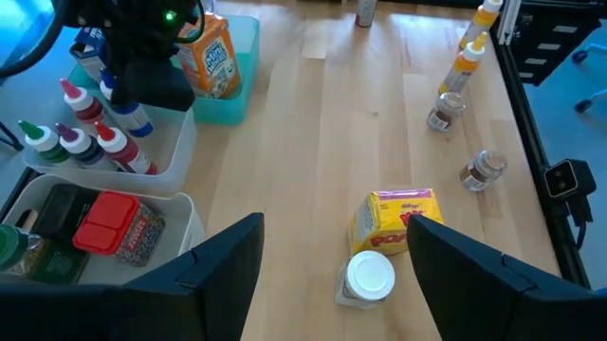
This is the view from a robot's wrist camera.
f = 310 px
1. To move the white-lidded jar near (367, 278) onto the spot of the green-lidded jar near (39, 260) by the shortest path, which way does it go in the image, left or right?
Left
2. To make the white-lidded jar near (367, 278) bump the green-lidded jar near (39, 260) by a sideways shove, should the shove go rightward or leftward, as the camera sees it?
Leftward
